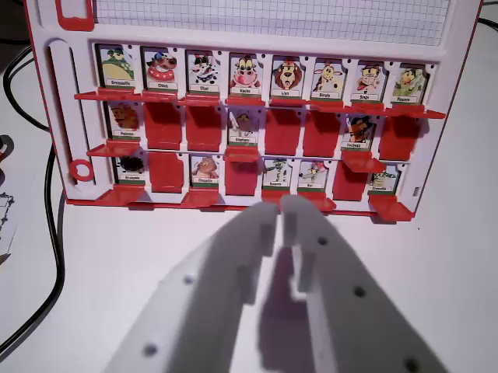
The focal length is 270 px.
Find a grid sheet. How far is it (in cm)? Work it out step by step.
Position in the image: (391, 21)
Endpoints: (99, 22), (443, 22)
Size in the image = 443 - 99 = 344 px
True size ≈ 24.3 cm
Depth = focal length * true size / size in the image = 270 * 24.3 / 344 = 19.1 cm
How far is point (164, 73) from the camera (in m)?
0.203
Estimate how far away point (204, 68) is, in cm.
20.1
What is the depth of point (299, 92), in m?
0.208
